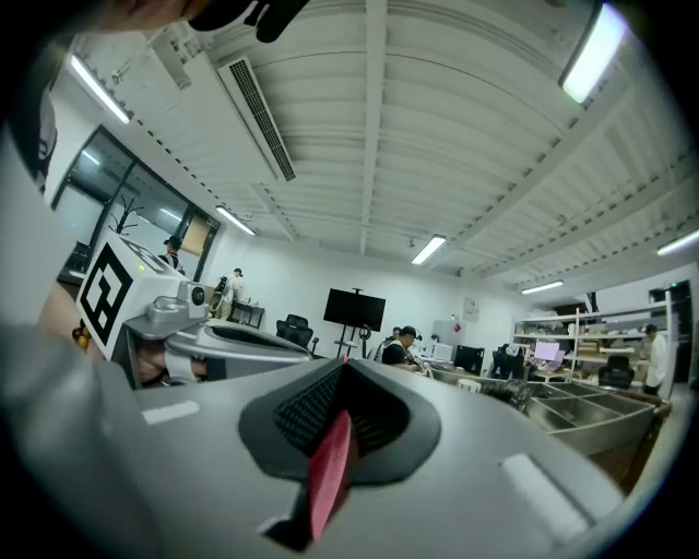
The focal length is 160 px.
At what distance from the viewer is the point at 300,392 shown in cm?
6.1

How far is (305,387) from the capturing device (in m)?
0.065
